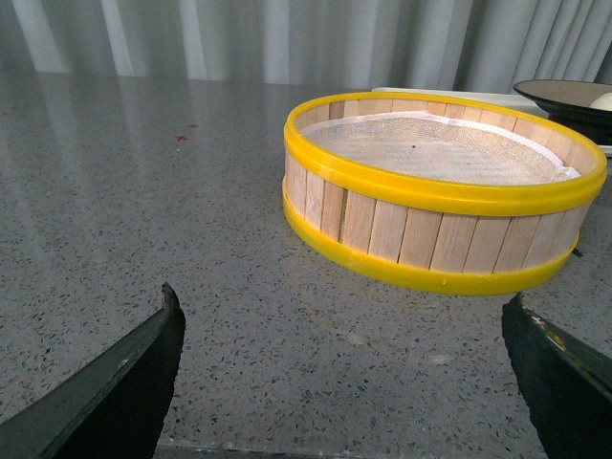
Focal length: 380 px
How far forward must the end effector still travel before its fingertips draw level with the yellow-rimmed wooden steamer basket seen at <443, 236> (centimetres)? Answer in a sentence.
The remaining forward travel before the fingers are even with the yellow-rimmed wooden steamer basket seen at <443, 236> is 9.5 centimetres.
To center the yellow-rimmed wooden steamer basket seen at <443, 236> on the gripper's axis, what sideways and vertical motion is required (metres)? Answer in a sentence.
To center the yellow-rimmed wooden steamer basket seen at <443, 236> on the tool axis, the gripper moves 0.063 metres to the right and 0.031 metres down.
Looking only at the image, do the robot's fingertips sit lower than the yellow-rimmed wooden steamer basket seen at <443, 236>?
Yes.
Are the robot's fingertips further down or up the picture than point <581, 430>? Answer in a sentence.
In the picture, the robot's fingertips appear further up.
